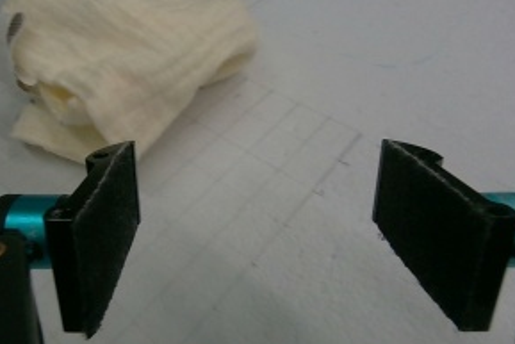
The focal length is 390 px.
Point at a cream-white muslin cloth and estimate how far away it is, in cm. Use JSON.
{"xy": [123, 41], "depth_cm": 17.7}
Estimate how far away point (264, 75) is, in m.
0.244
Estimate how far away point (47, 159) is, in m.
0.206
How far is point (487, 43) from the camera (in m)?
0.255
